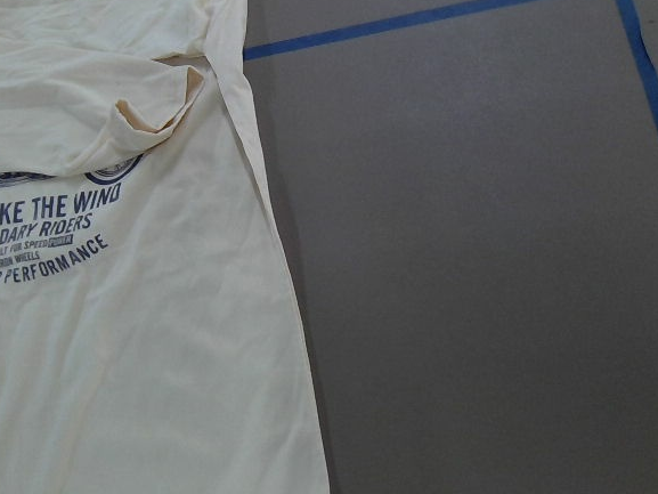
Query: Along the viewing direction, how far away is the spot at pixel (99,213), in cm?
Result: Close to 35.6 centimeters.
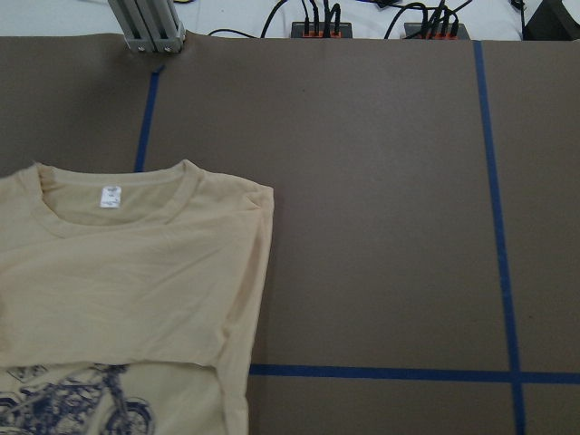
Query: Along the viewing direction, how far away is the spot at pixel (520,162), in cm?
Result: Close to 47.1 centimeters.
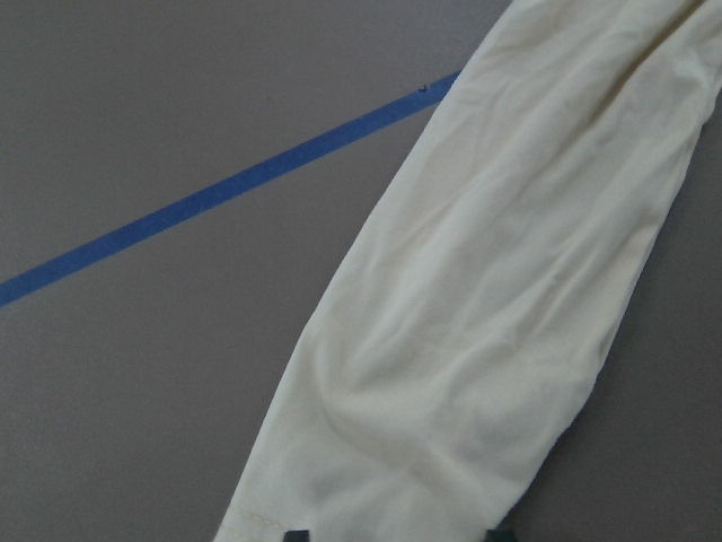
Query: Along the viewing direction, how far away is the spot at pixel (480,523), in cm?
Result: Close to 16.3 centimeters.
